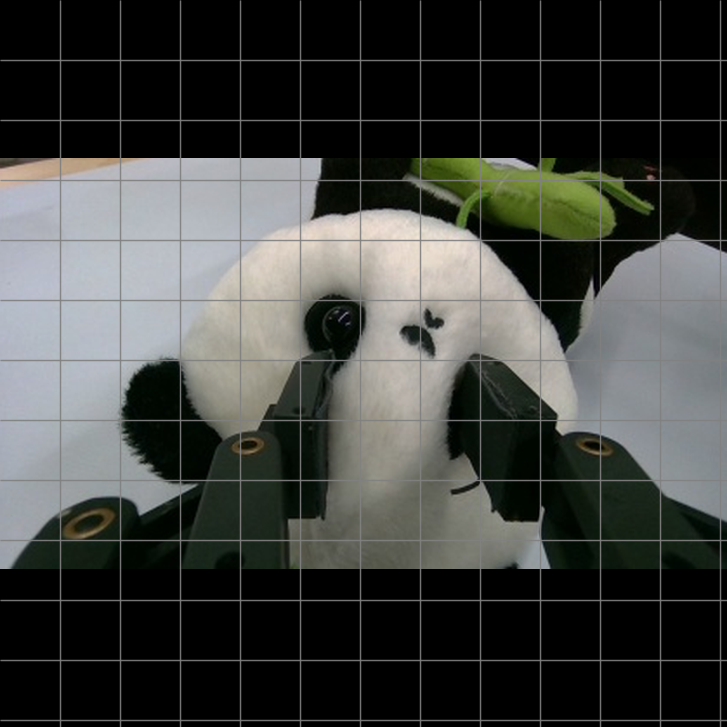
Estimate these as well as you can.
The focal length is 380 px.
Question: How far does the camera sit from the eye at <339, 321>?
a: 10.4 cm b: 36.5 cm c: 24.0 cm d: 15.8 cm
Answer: a

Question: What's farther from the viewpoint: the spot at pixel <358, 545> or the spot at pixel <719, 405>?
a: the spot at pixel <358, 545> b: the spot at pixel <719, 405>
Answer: b

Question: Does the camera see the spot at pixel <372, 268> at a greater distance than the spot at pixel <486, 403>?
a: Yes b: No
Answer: a

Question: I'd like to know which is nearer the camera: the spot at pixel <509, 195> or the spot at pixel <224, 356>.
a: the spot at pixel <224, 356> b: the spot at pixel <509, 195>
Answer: a

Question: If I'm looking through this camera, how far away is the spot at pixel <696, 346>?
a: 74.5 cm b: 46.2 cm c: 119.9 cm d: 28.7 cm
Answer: d

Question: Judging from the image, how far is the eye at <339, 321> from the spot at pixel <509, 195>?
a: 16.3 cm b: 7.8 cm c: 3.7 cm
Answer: b

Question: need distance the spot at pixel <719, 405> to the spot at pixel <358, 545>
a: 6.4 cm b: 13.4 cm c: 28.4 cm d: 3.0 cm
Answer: c

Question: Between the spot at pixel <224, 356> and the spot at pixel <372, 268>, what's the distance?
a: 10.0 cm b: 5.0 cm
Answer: b

